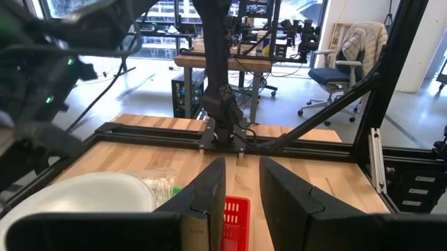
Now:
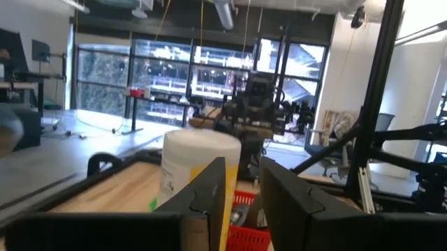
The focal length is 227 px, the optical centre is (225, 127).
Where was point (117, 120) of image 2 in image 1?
[107, 62]
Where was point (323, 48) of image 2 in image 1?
out of view
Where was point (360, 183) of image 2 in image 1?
[371, 147]
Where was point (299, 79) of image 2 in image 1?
out of view
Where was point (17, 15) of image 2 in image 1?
out of view
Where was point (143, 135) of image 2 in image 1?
[136, 76]
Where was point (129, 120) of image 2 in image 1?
[119, 60]
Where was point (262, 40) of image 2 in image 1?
out of view
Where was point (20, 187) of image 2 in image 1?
hidden
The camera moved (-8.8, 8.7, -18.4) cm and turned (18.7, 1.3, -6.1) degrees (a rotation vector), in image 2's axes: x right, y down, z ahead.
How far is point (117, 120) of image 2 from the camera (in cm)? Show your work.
Same point in image 1: (107, 62)
Lens distortion: small
Without the rotation = (107, 62) rotated by (-18.7, -1.3, 6.1) degrees = (109, 125)
Shift in x = 109 - 117 = -8 px, too small to triangulate
Depth ≈ 488.3 cm
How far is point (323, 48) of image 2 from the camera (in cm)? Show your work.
Same point in image 1: out of view, so can't triangulate
Depth ≈ 428.9 cm
